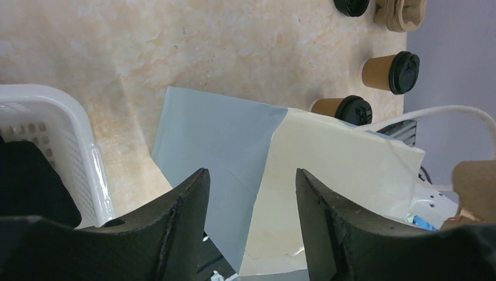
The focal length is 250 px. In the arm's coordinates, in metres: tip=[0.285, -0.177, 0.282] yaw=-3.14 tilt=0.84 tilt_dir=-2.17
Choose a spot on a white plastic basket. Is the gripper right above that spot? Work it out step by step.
White plastic basket: pixel (33, 100)
Going straight down, the gripper lands at: (154, 121)
Error right in the image: about -0.119 m
Error up in the image: about 0.038 m
Image right, in the arm's axes = (cos(yaw), sin(yaw)) = (cos(-3.14), sin(-3.14)) = (-1.000, -0.002)
Image up, in the arm's axes = (-sin(yaw), cos(yaw)) = (0.002, -1.000)
Move = error right * image right + error up * image up = -0.119 * (-1.000, -0.002) + 0.038 * (0.002, -1.000) = (0.119, -0.038) m
Goal = tip + move = (0.285, -0.177) + (0.119, -0.038) = (0.404, -0.215) m
Length of the move = sqrt(0.119^2 + (-0.038)^2) = 0.125 m
Lined up (within 0.02 m)? 0.125 >= 0.02, so no
